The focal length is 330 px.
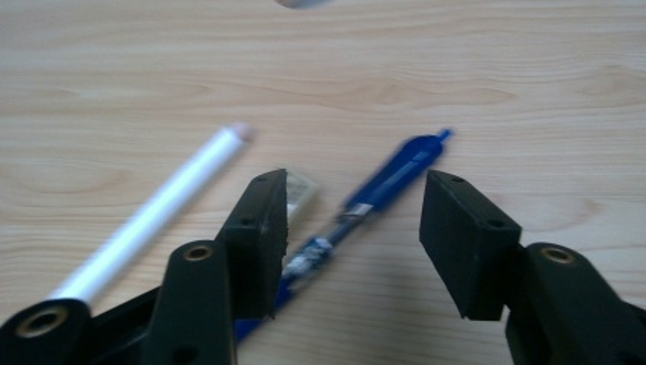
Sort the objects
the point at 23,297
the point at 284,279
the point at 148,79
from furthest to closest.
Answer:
the point at 148,79 > the point at 23,297 > the point at 284,279

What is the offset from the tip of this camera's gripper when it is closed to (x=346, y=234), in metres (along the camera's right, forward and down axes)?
(0.000, 0.016, 0.014)

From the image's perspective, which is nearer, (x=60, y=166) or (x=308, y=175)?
(x=308, y=175)

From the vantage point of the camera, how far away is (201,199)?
0.508 ft

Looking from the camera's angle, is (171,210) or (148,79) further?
(148,79)

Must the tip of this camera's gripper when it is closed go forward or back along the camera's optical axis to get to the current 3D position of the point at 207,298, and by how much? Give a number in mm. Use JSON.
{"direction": "back", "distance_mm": 56}

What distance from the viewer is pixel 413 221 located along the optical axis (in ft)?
0.44

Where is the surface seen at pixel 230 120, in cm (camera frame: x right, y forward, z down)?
(-5.0, 17.9, -3.3)

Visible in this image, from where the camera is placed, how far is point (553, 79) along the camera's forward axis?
0.16 metres

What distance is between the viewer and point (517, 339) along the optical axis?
2.59 inches

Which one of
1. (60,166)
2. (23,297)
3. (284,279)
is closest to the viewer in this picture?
(284,279)

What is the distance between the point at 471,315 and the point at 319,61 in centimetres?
15.9

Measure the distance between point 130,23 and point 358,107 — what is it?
0.20m

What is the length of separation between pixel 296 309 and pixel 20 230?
14.7cm

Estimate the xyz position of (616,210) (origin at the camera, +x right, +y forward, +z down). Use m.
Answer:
(0.110, 0.124, 0.011)

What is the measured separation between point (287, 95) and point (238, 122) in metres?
0.03

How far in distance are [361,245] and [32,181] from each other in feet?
0.59

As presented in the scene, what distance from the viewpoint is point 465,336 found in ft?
0.36

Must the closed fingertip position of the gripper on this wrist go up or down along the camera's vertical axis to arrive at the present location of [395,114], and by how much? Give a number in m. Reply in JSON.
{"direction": "up", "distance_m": 0.040}

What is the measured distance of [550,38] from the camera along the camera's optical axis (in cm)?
17.5

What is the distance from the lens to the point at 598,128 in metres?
0.14

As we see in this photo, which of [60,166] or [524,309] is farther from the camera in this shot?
[60,166]

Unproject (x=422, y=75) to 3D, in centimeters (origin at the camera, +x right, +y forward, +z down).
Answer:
(5.3, 17.5, -5.7)

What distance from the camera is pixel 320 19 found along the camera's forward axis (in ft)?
0.71

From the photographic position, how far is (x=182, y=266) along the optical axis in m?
0.06

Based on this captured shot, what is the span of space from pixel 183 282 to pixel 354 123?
0.401ft

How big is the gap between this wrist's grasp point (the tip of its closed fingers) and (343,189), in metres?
0.03
